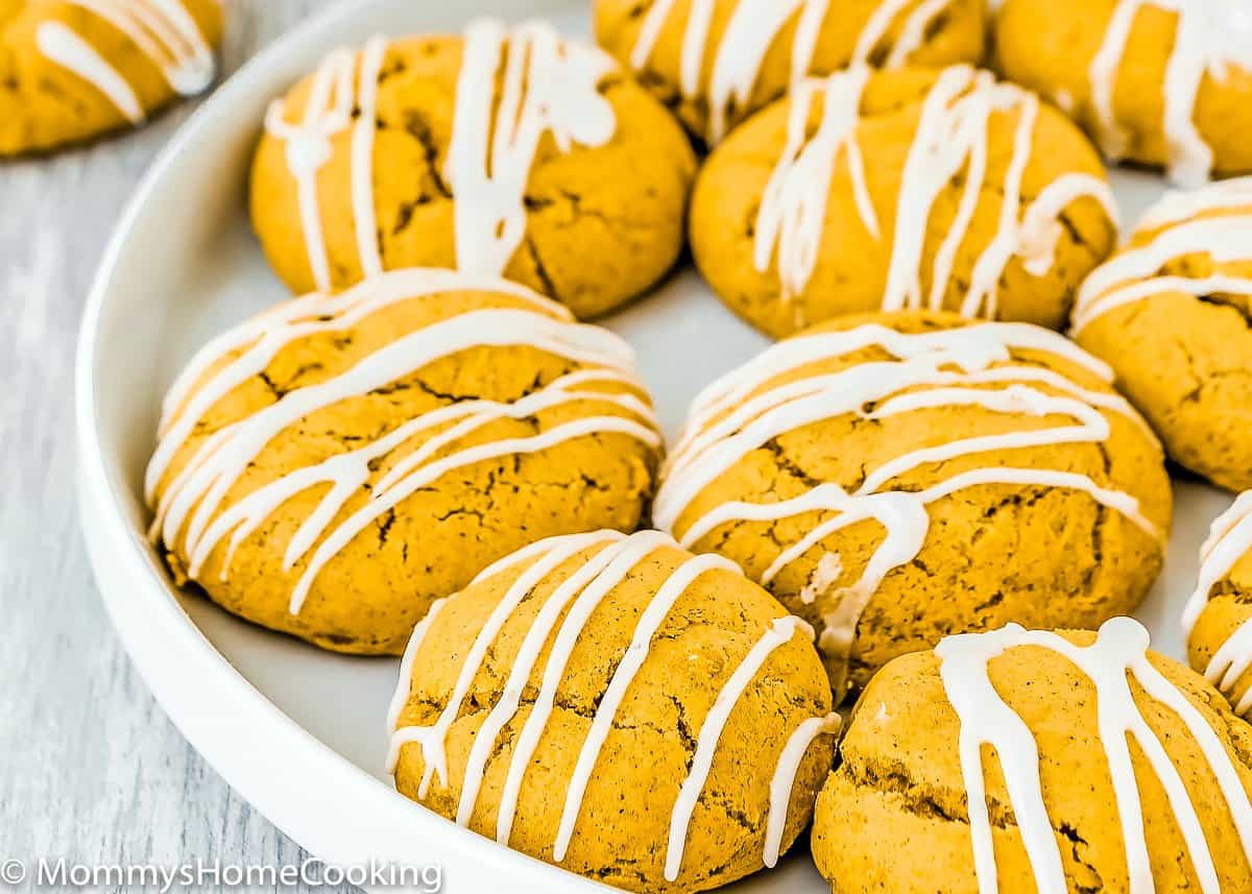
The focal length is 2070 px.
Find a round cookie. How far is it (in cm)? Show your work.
Pixel: (392, 450)
Opposite edges: (155, 513), (640, 386)
Span in the image = √((640 - 155)² + (513 - 386)²) = 501 px
Real span ≈ 6.3 cm
Distance from the camera = focal length × real span / span in the image = 2070 × 6.3 / 501 = 26.0 cm
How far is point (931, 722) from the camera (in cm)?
22.8
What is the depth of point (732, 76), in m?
0.312
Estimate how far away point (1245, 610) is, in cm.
24.4
